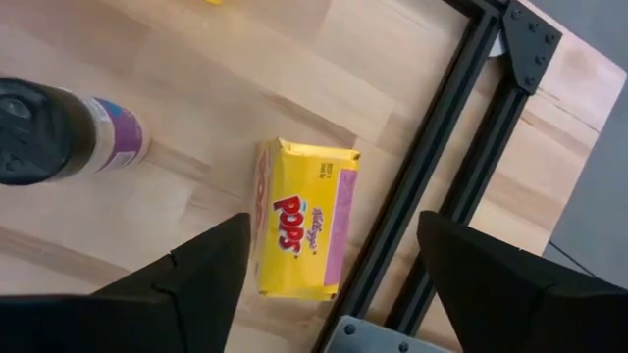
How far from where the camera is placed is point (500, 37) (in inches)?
10.70

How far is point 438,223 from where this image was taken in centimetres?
9.5

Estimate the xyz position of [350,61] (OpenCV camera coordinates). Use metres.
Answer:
(0.033, -0.097, 0.267)

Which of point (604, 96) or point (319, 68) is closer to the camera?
point (319, 68)

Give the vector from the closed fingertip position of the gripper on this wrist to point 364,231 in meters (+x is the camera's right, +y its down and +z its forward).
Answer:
(0.037, 0.030, 0.175)

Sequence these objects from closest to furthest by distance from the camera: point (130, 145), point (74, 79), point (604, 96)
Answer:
point (130, 145), point (74, 79), point (604, 96)

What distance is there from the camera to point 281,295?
14.4 centimetres

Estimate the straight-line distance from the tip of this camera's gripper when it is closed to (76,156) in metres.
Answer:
0.124

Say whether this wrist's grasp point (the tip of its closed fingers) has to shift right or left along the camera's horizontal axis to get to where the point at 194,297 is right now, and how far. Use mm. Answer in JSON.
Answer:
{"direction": "left", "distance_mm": 35}

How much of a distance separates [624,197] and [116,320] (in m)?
1.420

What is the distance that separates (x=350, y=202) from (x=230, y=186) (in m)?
0.137

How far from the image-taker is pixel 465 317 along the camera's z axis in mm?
82

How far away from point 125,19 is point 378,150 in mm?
221

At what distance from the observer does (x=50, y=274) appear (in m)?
0.239

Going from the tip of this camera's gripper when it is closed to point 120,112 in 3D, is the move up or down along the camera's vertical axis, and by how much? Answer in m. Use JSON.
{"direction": "up", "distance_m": 0.058}

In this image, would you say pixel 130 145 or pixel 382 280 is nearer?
pixel 130 145

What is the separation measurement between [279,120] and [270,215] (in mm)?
134

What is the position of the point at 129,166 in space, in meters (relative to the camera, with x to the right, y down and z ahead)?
(-0.138, -0.008, 0.242)

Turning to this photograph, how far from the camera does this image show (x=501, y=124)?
0.921 feet

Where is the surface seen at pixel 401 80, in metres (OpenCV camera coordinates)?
(0.079, -0.084, 0.277)

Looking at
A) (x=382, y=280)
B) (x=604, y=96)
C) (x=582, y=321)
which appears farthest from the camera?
(x=604, y=96)

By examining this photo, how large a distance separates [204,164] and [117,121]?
0.078 meters

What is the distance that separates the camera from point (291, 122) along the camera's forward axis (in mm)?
263

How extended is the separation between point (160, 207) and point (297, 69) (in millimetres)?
155

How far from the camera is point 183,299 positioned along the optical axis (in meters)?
0.061

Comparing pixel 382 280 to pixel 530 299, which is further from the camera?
pixel 382 280

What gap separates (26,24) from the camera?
22.0 cm
